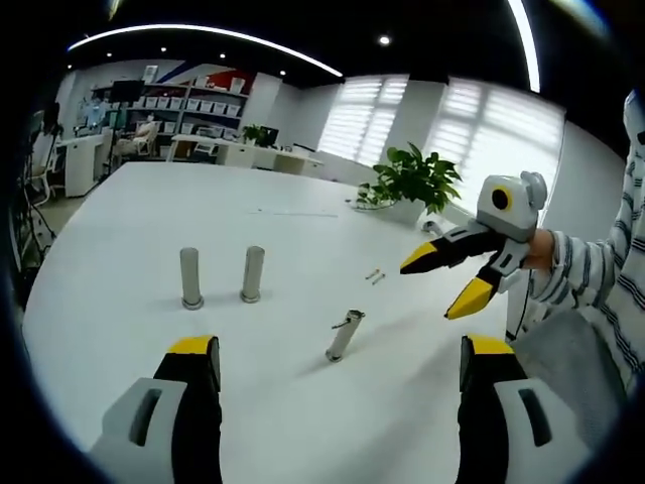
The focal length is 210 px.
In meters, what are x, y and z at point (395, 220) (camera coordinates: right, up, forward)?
(0.262, 0.114, 0.915)

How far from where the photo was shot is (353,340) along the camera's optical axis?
0.23 metres

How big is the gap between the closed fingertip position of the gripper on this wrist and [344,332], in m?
0.07

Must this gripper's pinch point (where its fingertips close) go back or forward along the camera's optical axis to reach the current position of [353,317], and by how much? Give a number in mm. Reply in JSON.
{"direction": "forward", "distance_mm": 57}

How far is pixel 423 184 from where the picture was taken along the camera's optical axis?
819 mm

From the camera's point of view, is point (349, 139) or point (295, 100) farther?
point (295, 100)

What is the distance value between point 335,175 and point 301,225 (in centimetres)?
342.3

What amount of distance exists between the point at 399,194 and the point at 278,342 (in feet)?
2.56

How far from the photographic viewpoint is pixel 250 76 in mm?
3570

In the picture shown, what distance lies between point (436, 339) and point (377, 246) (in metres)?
0.30

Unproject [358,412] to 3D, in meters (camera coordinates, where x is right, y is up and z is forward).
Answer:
(0.019, -0.146, 0.145)

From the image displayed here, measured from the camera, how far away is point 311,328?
0.745 feet

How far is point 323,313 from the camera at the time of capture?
0.26 metres

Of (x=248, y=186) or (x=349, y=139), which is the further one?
(x=349, y=139)

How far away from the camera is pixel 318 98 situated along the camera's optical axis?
4.07m

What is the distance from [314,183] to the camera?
1.10 meters

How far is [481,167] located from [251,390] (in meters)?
2.71

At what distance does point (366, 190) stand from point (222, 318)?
80.9cm

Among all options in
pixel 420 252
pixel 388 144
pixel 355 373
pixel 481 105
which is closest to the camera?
pixel 355 373

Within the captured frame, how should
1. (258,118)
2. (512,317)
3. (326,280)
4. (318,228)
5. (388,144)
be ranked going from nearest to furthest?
1. (326,280)
2. (318,228)
3. (512,317)
4. (388,144)
5. (258,118)

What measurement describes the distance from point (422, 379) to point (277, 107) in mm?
5781

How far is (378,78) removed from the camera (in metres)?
2.93

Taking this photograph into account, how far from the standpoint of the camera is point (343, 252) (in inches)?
17.04

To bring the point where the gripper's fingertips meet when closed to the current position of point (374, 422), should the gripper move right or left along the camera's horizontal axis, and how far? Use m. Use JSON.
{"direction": "right", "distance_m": 0.030}

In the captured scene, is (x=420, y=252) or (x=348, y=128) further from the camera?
(x=348, y=128)

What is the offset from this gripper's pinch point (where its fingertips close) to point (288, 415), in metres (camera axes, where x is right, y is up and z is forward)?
(-0.041, -0.076, 0.011)

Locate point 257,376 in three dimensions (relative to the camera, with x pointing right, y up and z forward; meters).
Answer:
(-0.068, -0.113, 0.150)
